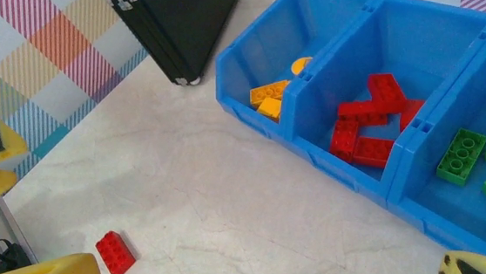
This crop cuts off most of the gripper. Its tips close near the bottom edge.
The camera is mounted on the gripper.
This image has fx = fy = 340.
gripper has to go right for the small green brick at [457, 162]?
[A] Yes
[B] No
A
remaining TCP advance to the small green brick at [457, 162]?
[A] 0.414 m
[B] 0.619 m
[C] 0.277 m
C
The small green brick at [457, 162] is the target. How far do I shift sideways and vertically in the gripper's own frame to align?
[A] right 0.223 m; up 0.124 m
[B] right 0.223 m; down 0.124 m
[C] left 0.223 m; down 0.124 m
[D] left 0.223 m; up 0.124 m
B
